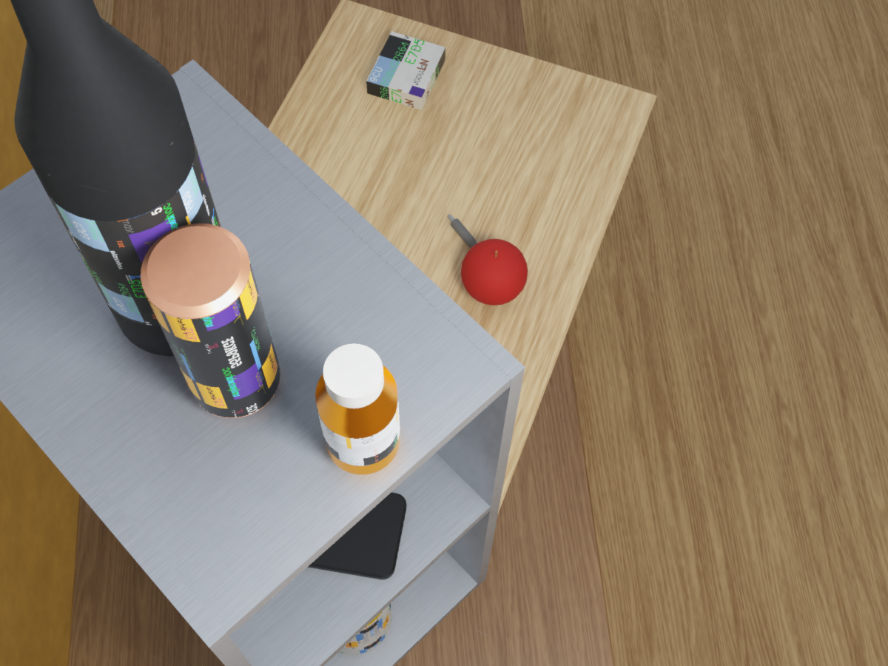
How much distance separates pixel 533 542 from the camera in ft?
3.728

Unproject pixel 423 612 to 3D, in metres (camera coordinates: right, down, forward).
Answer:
(-0.020, 0.272, 1.091)

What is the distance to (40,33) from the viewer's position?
0.452m

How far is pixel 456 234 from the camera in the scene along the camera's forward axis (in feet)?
4.255

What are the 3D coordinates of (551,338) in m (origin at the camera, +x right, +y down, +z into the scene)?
(0.119, 0.006, 1.239)

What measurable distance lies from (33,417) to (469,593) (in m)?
0.570

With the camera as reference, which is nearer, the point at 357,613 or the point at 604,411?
the point at 357,613

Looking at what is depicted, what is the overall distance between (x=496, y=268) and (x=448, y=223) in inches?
5.06

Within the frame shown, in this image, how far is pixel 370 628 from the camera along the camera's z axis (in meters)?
0.994

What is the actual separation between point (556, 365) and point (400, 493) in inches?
15.05

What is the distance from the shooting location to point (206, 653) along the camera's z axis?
108.3cm

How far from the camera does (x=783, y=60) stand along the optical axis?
2.225m

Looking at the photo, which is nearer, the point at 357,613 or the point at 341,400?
the point at 341,400

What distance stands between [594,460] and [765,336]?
387 mm

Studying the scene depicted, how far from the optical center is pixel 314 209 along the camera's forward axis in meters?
0.717

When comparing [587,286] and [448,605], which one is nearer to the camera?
[448,605]

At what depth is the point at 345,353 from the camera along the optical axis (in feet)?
1.859
